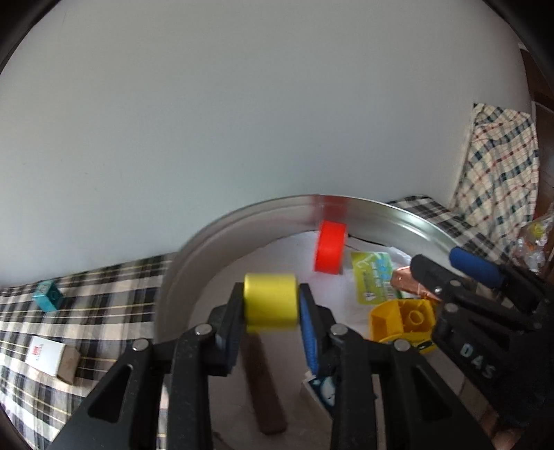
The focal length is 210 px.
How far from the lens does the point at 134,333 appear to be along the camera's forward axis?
6.41 inches

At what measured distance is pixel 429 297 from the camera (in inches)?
5.02

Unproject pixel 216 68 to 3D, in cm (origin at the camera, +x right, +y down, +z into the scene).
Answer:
(-6.5, -19.9, 18.6)

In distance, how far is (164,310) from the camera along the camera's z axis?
12.3 cm

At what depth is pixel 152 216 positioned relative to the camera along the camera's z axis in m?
0.25

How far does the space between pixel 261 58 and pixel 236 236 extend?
0.22 metres

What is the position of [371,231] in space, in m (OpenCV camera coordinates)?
(0.128, -0.007, 0.250)

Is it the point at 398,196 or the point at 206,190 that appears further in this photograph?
the point at 398,196

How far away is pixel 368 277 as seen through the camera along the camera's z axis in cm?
17.6

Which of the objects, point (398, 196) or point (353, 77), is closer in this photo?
point (353, 77)

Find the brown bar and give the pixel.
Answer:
(265,388)

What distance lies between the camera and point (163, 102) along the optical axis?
18.9 cm

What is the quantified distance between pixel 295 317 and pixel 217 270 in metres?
0.14

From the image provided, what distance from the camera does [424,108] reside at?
0.926ft

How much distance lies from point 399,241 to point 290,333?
17.2 cm

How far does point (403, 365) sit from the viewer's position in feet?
0.17

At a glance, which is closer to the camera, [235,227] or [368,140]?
[235,227]

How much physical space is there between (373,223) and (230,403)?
0.799 ft
